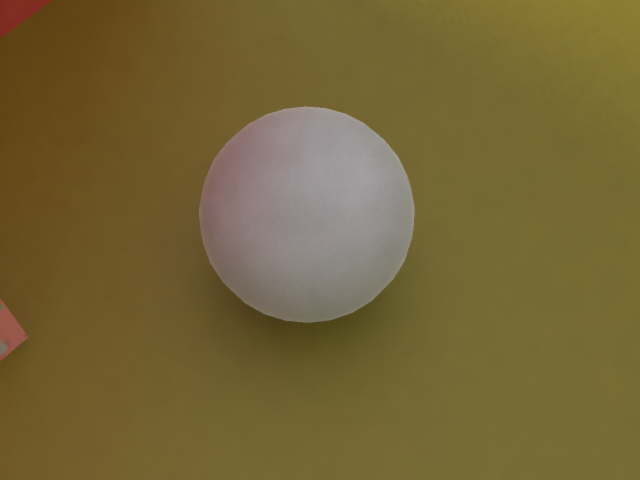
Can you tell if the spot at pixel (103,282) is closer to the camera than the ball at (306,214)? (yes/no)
no

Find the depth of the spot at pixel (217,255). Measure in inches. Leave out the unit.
11.2

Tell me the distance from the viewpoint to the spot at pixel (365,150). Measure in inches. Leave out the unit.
11.0

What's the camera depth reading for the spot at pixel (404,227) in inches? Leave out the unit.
11.3

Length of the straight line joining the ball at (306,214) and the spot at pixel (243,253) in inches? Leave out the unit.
0.9

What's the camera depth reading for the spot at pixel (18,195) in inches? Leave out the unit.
13.5

